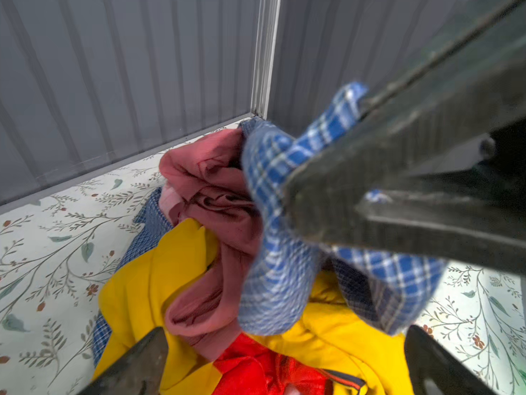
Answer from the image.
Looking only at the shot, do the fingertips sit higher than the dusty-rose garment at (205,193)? nope
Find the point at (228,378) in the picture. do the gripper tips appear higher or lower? higher
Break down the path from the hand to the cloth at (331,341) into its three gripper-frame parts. right 3.9cm; down 9.1cm; forward 6.3cm
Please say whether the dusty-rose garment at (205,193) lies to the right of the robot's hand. nope
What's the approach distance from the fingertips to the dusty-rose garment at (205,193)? 16.9cm
